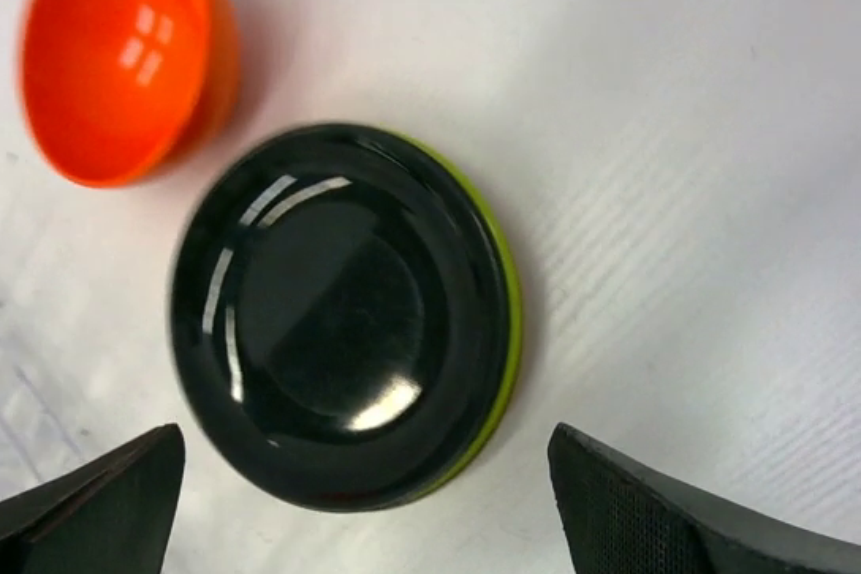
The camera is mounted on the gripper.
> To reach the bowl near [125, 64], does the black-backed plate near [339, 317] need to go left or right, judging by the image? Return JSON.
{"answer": "left"}
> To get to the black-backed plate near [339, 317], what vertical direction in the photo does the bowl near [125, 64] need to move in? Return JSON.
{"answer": "down"}
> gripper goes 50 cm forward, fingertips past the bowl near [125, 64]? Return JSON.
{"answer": true}
